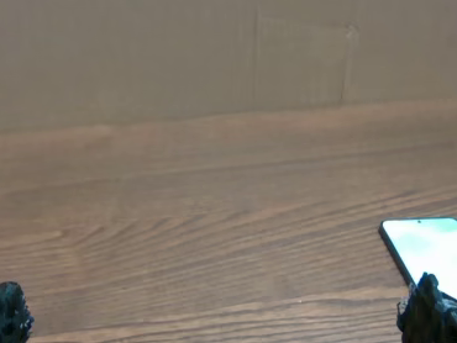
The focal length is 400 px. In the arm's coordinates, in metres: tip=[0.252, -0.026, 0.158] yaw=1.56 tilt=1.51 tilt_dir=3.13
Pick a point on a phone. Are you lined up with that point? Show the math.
Phone: at (435, 248)
Spot straight below the gripper: below the picture
Error right in the picture ≈ 0.183 m
Error up in the picture ≈ 0.198 m
Picture right, in the arm's axes = (cos(yaw), sin(yaw)) = (cos(1.56), sin(1.56)) = (0.011, 1.000)
Picture up, in the arm's axes = (-sin(yaw), cos(yaw)) = (-1.000, 0.011)
Move = error right * picture right + error up * picture up = 0.183 * (0.011, 1.000) + 0.198 * (-1.000, 0.011) = (-0.196, 0.185) m
Target = tip + move = (0.252, -0.026) + (-0.196, 0.185) = (0.056, 0.159) m
Distance to move = sqrt((-0.196)^2 + 0.185^2) = 0.270 m
Lined up (within 0.02 m)? 0.270 >= 0.02, so no
